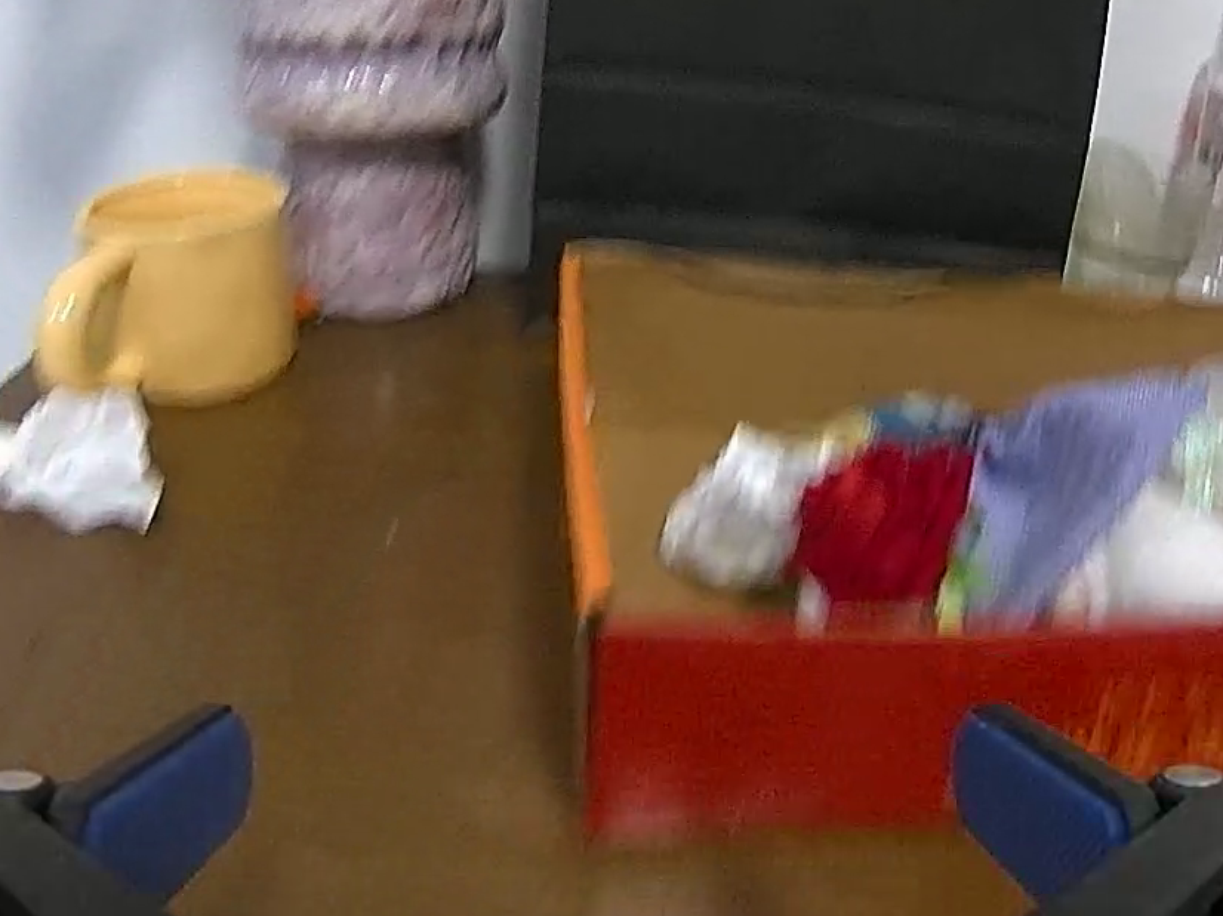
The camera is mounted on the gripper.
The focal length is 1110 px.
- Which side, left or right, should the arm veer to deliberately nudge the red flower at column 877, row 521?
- Right
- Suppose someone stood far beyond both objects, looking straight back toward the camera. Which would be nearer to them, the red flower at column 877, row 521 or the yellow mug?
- The yellow mug
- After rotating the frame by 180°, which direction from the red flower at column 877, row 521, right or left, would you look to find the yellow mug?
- Right
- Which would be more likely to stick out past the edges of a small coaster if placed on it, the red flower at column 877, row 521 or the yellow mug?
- The yellow mug
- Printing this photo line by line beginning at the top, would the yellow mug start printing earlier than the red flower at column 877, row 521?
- Yes
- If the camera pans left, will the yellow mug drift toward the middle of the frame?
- Yes
